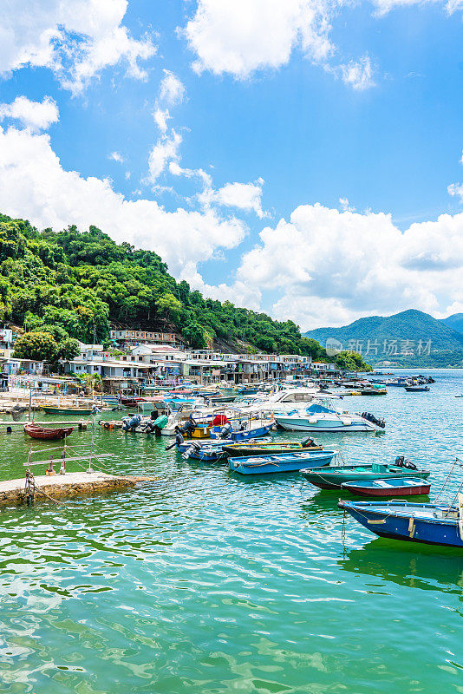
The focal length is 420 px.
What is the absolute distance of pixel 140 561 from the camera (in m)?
11.6

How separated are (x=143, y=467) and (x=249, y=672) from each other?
1669 cm

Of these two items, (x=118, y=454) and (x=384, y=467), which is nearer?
(x=384, y=467)

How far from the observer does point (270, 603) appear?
9.64m

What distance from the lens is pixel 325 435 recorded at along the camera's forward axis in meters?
36.0

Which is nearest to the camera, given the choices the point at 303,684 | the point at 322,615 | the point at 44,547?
the point at 303,684

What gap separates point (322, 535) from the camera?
14.0 meters

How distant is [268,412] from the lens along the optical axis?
43.1 meters

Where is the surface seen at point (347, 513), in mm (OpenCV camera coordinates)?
(4578, 6602, 16594)

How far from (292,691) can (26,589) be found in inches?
264

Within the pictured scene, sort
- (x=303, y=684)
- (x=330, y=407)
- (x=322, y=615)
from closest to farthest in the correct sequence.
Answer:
(x=303, y=684) → (x=322, y=615) → (x=330, y=407)

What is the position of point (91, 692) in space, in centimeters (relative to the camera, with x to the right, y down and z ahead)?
(-230, 568, 689)

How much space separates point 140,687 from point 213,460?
18057mm

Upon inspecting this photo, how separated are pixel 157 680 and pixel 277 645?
7.83 ft

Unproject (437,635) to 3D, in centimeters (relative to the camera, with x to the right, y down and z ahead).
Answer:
(431, 603, 878)

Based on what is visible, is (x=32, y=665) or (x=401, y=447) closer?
(x=32, y=665)

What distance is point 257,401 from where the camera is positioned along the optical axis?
58.5 metres

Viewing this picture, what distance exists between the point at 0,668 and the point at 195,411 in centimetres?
3472

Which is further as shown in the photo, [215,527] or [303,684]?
[215,527]

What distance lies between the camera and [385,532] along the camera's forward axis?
12.8 meters

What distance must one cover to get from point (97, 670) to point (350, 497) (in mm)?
13377

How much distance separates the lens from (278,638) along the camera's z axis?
836 centimetres

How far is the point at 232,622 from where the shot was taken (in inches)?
348
